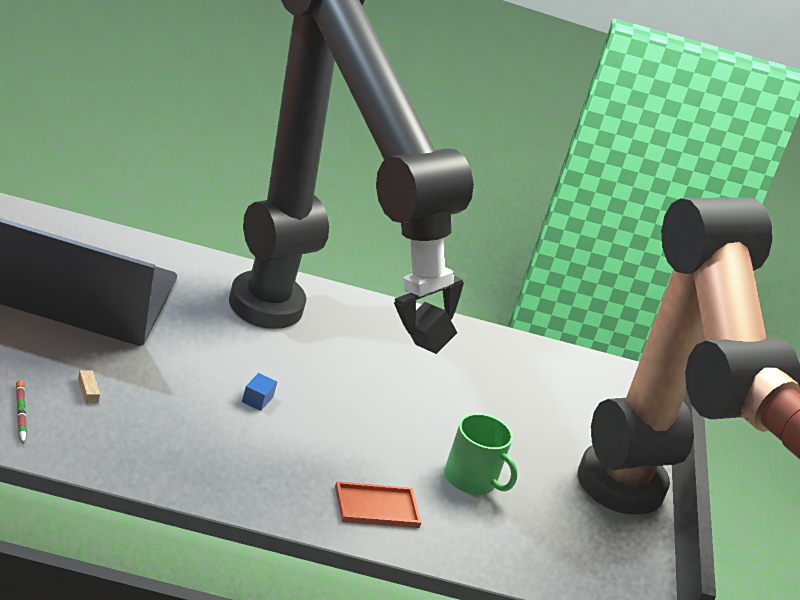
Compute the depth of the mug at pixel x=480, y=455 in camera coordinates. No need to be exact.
Approx. 2.8 m.
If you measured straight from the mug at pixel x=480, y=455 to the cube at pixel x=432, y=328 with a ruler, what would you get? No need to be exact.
Approx. 0.2 m.
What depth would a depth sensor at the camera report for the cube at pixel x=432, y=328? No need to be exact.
Approx. 2.8 m.
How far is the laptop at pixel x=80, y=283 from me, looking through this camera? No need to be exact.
Approx. 2.9 m.
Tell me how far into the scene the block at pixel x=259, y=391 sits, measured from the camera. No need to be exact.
Approx. 2.9 m.
